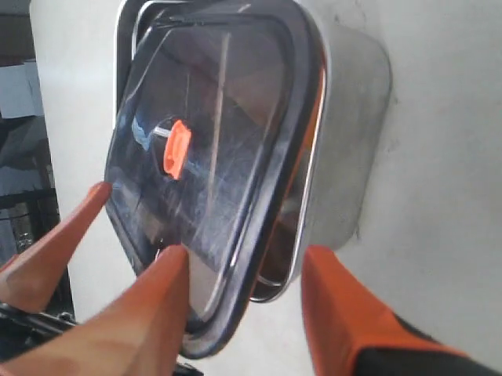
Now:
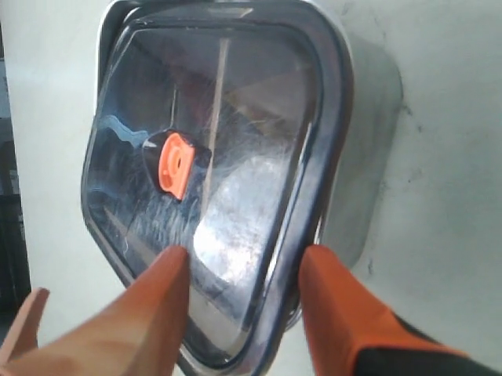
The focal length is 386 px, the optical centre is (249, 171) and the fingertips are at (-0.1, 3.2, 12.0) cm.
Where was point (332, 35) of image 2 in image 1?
[306, 26]
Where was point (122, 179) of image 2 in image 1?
[135, 165]
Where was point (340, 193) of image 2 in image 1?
[325, 176]
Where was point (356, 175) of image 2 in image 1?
[343, 159]
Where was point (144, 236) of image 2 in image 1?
[147, 213]
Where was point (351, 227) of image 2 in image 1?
[340, 203]
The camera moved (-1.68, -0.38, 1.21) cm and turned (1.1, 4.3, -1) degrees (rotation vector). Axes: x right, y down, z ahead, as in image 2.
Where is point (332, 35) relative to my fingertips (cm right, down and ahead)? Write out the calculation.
Match in image 1: (306, 26)
Lens distortion: small
With the camera's turn undone = (306, 26) rotated by (-1.1, -4.3, 1) degrees = (279, 36)
Shift in x = 279 - 332 = -53 px
Pixels from centre = 279 - 249 = 30 px
Depth = (focal length * move right - pixels from centre * move ahead) / shift = (386 * (-1.68) - 30 * 1.21) / (-53) = (-648.48 - 36.3) / (-53) = -684.78 / (-53) = 12.9 cm
Right of the camera = (x - centre x) * depth / focal length = (332 - 249) * 12.9 / 386 = 2.8 cm
Down from the camera = (y - centre y) * depth / focal length = (35 - 171) * 12.9 / 386 = -4.5 cm
From the fingertips = (right, down, depth) - fingertips = (2.8, -4.5, 12.9) - (-0.1, 3.2, 12.0) = (2.9, -7.7, 0.9) cm
Would the fingertips close on that exact spot? no
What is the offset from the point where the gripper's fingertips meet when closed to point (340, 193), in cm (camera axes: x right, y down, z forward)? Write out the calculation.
Match in image 1: (325, 176)
Lens distortion: small
With the camera's turn undone = (325, 176) rotated by (-1.1, -4.3, 1) degrees = (295, 184)
Shift in x = 295 - 340 = -45 px
Pixels from centre = 295 - 249 = 46 px
Depth = (focal length * move right - pixels from centre * move ahead) / shift = (386 * (-1.68) - 46 * 1.21) / (-45) = (-648.48 - 55.66) / (-45) = -704.14 / (-45) = 15.6 cm
Right of the camera = (x - centre x) * depth / focal length = (340 - 249) * 15.6 / 386 = 3.7 cm
Down from the camera = (y - centre y) * depth / focal length = (193 - 171) * 15.6 / 386 = 0.9 cm
From the fingertips = (right, down, depth) - fingertips = (3.7, 0.9, 15.6) - (-0.1, 3.2, 12.0) = (3.8, -2.3, 3.6) cm
Would the fingertips close on that exact spot? no
